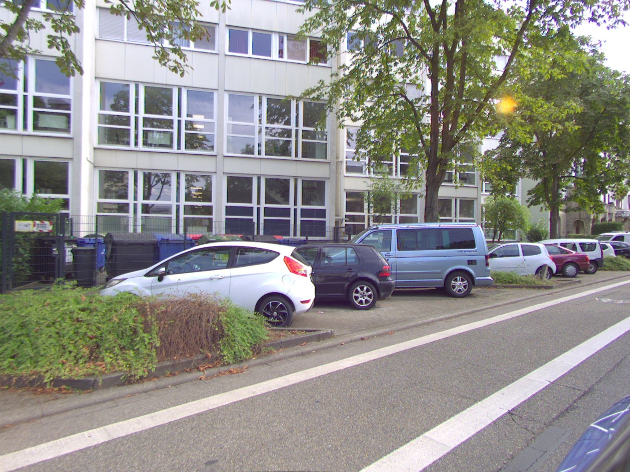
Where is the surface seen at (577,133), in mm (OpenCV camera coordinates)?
(14103, -5313, 21986)

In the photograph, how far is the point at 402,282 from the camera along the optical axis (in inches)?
422

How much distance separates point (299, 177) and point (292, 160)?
850mm

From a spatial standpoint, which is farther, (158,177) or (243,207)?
(158,177)

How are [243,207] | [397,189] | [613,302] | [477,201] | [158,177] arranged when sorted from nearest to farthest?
[613,302] < [243,207] < [158,177] < [397,189] < [477,201]

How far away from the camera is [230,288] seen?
21.1 feet

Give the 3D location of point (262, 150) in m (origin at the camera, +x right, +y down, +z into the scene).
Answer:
(-2.48, -3.87, 18.26)

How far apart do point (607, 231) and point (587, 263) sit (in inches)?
648

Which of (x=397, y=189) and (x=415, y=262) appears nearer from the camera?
(x=415, y=262)

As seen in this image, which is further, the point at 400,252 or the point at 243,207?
the point at 243,207

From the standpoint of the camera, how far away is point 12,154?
45.3 feet

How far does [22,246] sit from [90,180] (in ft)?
20.4

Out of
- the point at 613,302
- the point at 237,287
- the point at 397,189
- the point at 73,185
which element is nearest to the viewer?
the point at 237,287

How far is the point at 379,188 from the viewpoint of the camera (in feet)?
66.1

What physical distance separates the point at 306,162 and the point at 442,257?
32.1 feet

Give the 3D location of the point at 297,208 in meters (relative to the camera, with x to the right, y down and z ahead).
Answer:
(-0.89, -1.27, 18.79)

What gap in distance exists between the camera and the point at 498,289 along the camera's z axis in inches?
470

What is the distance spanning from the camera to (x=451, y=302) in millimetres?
9397

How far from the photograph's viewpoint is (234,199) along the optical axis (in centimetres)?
2223

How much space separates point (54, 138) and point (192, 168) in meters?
5.36

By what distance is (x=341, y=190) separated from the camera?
2343 centimetres

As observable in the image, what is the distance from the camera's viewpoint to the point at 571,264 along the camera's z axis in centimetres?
1722

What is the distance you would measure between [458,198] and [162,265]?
24.8 m
